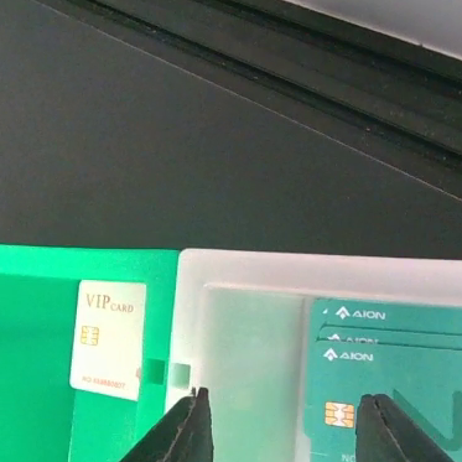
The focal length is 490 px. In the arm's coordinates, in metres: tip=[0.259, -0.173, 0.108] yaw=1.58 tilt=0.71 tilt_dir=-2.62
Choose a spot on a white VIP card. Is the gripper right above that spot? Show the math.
White VIP card: at (110, 309)
Where the gripper would land: (377, 376)
Error right in the image ~ -0.129 m
Error up in the image ~ 0.026 m
Image right, in the arm's axes = (cos(yaw), sin(yaw)) = (cos(1.58), sin(1.58)) = (-0.009, 1.000)
Image up, in the arm's axes = (-sin(yaw), cos(yaw)) = (-1.000, -0.009)
Move = error right * image right + error up * image up = -0.129 * (-0.009, 1.000) + 0.026 * (-1.000, -0.009) = (-0.025, -0.129) m
New position = tip + move = (0.259, -0.173) + (-0.025, -0.129) = (0.234, -0.302) m
Length of the move = sqrt((-0.025)**2 + (-0.129)**2) = 0.131 m
Lined up (within 0.02 m)? 0.131 >= 0.02, so no
